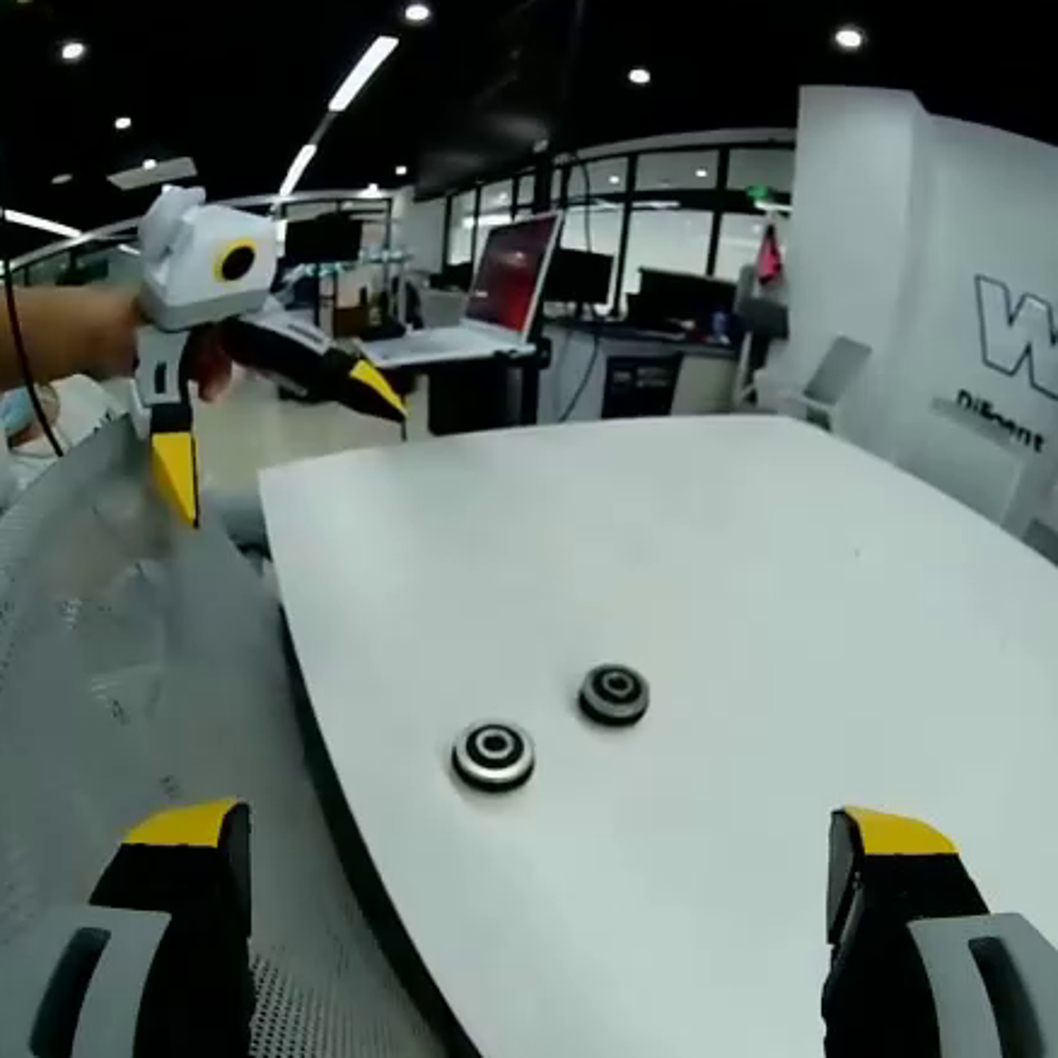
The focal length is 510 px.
**What's the minimum gripper opening that fits around the dark round wheel at (x=496, y=754)?**
1.7 in

**Please report the distance between the lens and the dark round wheel at (x=496, y=754).**
9.9 in

